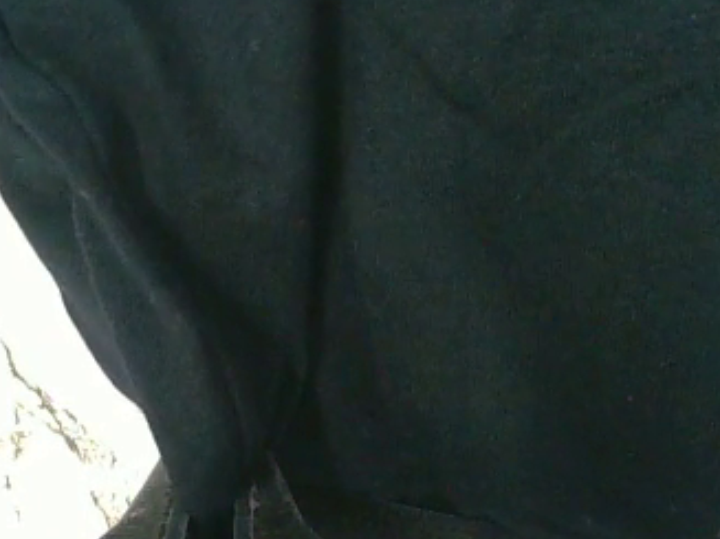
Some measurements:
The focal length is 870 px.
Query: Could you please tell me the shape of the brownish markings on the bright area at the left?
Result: Irregular, vein-like streaks and specks.
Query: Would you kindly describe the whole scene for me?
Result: A dark piece of fabric fills most of the view, with soft folds running down its left side. At the lower left, a very bright, whitish surface with brownish markings can be seen. Part of what may be the gripper shows at the bottom edge.
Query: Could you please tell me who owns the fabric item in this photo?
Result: I'm afraid the photo doesn't show who owns it.
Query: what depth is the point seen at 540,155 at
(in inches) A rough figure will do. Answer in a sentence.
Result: The depth of the point seen at 540,155 is 5 inches.
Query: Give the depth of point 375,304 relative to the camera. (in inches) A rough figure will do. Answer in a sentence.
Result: From the lens, point 375,304 is about 6 inches away.
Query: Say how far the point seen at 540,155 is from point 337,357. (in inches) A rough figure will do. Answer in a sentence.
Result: The point seen at 540,155 and point 337,357 are 2 inches apart.
